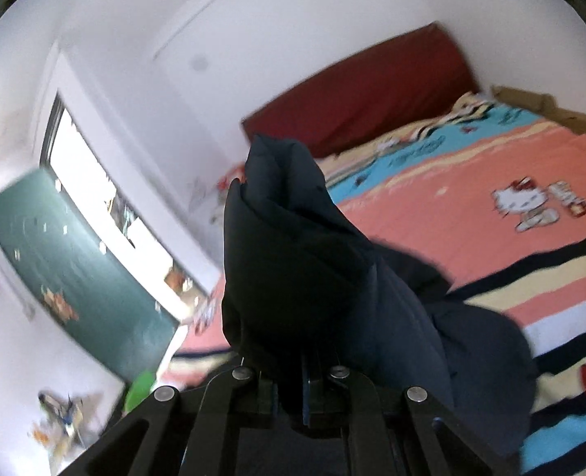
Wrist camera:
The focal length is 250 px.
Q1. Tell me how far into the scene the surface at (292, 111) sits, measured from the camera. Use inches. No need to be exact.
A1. 54 inches

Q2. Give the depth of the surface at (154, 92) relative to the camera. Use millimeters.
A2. 1339 millimeters

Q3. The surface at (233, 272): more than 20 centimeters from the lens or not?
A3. No

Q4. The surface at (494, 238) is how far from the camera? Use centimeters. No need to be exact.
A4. 39 centimeters

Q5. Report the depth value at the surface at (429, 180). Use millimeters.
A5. 701 millimeters

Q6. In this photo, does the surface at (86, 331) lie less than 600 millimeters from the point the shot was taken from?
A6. No

